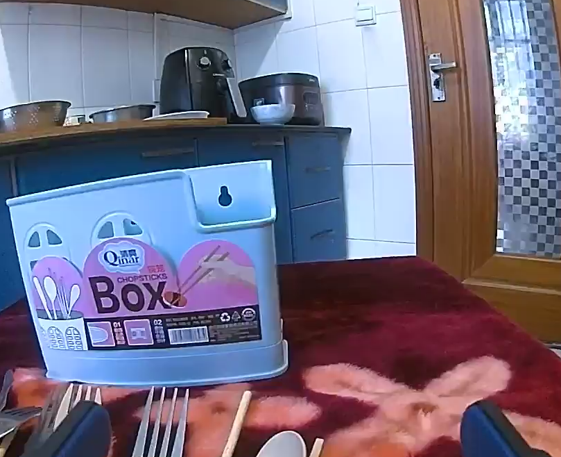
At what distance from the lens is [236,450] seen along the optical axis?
0.611ft

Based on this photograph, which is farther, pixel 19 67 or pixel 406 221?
pixel 406 221

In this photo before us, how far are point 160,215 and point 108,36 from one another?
1.384 m

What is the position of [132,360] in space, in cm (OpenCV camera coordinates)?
(-10.3, 8.9, 27.1)

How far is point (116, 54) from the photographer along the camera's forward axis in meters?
1.368

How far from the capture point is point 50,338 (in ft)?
0.898

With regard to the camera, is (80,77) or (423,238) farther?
(423,238)

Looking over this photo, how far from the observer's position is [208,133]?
3.487ft

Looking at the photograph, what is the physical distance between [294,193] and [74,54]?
0.892 metres

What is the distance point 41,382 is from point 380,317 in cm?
28.7

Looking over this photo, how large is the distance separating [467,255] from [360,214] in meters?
0.460

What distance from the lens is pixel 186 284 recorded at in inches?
10.39

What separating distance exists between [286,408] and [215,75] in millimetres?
1259

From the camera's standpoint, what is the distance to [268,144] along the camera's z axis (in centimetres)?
127.4

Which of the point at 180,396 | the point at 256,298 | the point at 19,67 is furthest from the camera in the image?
the point at 19,67

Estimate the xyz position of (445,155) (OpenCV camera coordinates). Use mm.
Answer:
(593, -274, 1451)

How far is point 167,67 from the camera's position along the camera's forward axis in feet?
4.354

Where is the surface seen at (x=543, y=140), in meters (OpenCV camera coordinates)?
(0.895, -0.329, 1.246)

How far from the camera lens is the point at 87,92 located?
4.231 feet

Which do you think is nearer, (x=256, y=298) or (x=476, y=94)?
(x=256, y=298)

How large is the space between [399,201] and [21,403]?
1516mm

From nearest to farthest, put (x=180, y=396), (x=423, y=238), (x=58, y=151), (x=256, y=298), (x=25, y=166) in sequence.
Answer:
1. (x=180, y=396)
2. (x=256, y=298)
3. (x=25, y=166)
4. (x=58, y=151)
5. (x=423, y=238)

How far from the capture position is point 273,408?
0.224 metres
